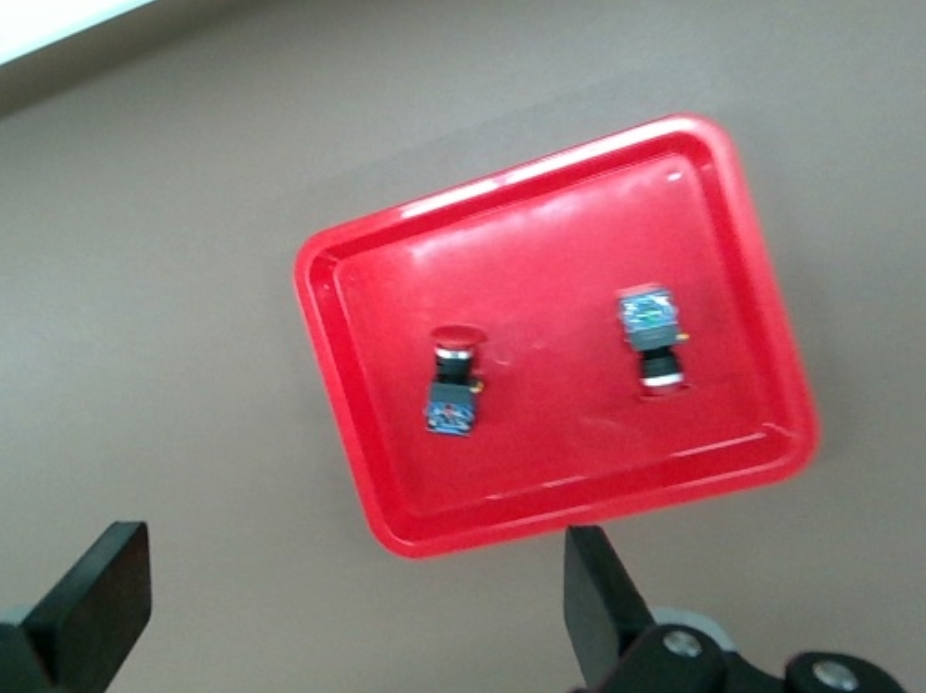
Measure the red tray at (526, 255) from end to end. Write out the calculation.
True size ≈ 32.8 cm
Endpoints: (336, 416), (773, 283)
Apparent size = √((773 − 336)² + (416 − 283)²) = 457 px
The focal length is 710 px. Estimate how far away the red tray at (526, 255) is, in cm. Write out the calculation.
Depth = focal length × true size ÷ apparent size = 710 × 32.8 ÷ 457 = 51.0 cm
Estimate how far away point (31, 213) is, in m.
0.627
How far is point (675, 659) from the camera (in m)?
0.100
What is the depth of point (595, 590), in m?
0.124
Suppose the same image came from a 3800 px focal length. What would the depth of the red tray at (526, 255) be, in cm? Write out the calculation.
Depth = focal length × true size ÷ apparent size = 3800 × 32.8 ÷ 457 = 272.7 cm
